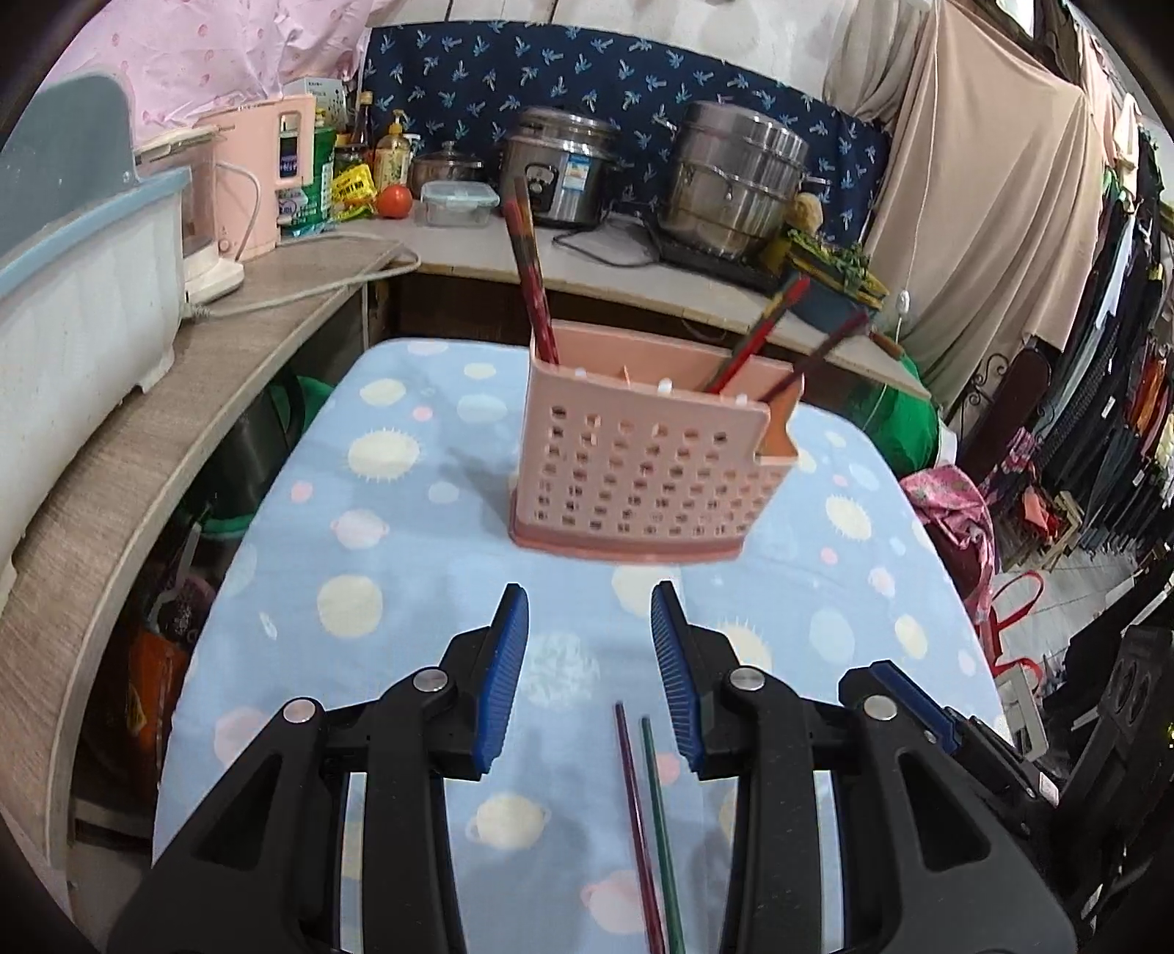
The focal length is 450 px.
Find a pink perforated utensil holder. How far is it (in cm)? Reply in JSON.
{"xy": [629, 472], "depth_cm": 26.9}
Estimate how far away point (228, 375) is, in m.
0.285
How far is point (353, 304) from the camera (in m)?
0.592
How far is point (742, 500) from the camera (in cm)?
29.9
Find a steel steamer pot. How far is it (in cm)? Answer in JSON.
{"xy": [739, 164], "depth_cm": 66.8}
